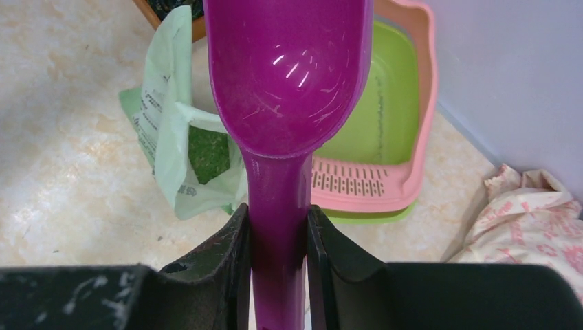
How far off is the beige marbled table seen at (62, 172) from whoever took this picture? Around 445 millimeters
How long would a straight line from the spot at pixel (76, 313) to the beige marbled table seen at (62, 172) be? Around 527 millimeters
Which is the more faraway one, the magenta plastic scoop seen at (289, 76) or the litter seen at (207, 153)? The litter
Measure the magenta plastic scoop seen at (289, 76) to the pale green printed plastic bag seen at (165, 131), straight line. Around 239 millimeters
